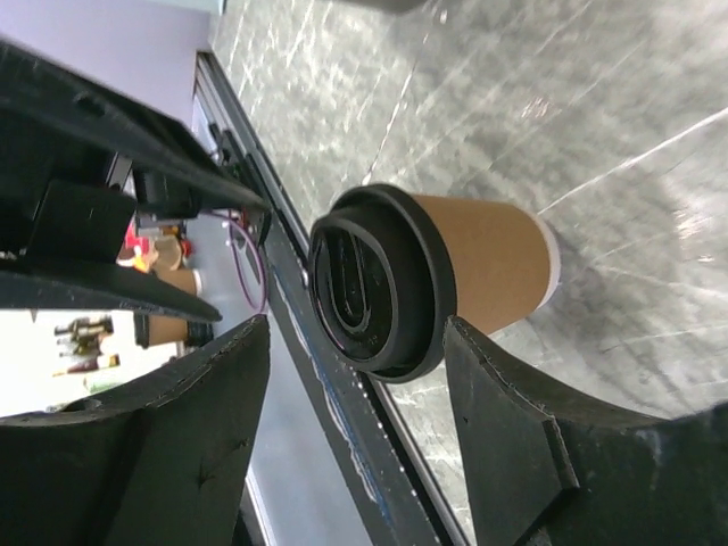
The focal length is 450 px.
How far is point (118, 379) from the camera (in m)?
2.421
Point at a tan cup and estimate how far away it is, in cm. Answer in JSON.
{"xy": [502, 247], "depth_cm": 19.9}
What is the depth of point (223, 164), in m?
0.650
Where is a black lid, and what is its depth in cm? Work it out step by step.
Location: (380, 300)
Endpoints: (351, 192), (413, 378)
Apparent size = √((413 - 351)² + (378 - 192)²) = 196 px
Real size ≈ 8.5 cm
Depth = focal length · real size / apparent size = 450 · 8.5 / 196 = 19.5 cm
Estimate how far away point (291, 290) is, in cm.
53.0
